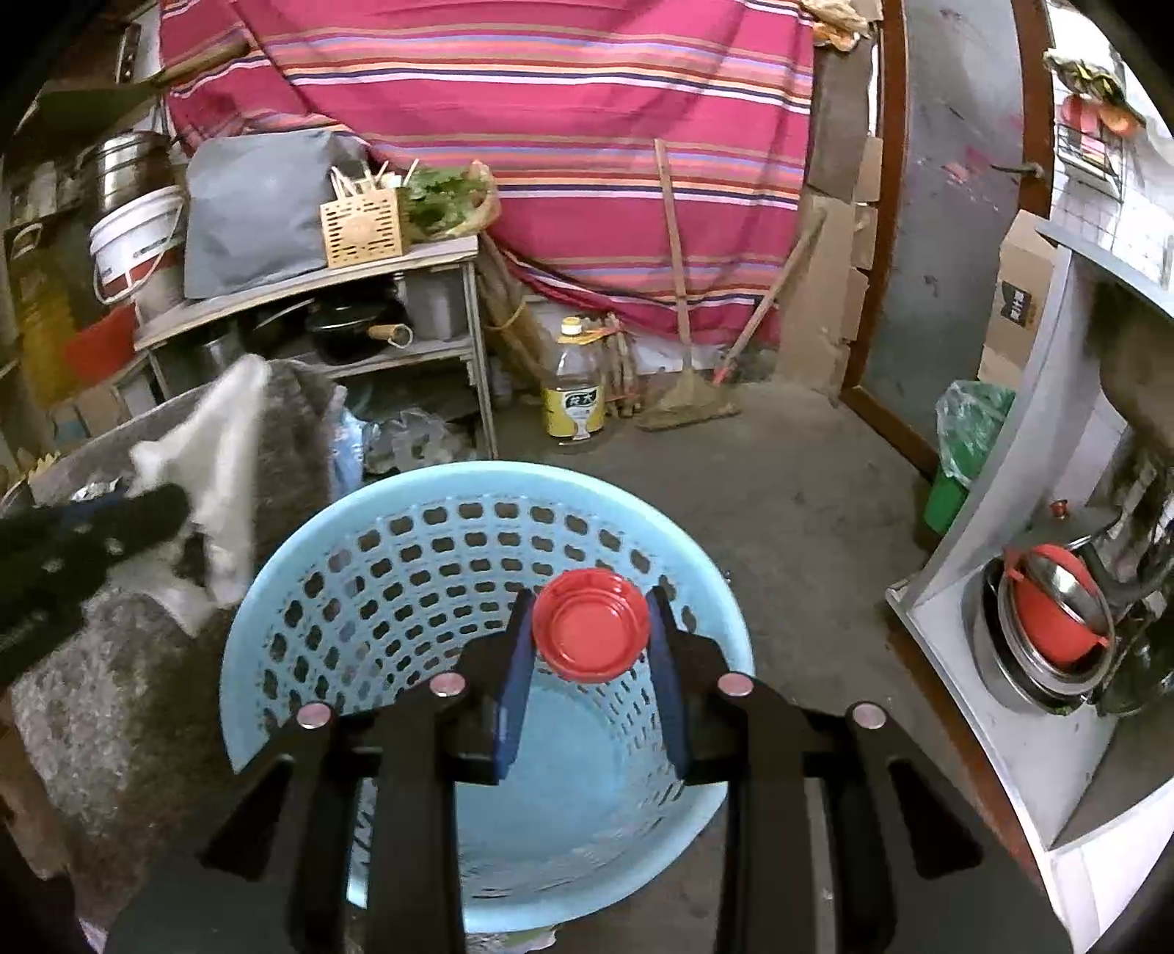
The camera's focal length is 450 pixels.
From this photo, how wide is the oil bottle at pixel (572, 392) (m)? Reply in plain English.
The oil bottle at pixel (572, 392) is roughly 0.140 m across.
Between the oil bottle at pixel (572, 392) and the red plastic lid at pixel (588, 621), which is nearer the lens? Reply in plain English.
In this photo, of the red plastic lid at pixel (588, 621) and the oil bottle at pixel (572, 392), the one closer to the camera is the red plastic lid.
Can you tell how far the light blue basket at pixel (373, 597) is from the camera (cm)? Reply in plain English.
The light blue basket at pixel (373, 597) is at a depth of 27.1 cm.
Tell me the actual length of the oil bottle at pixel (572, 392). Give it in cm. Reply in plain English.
The actual length of the oil bottle at pixel (572, 392) is close to 31.3 cm.
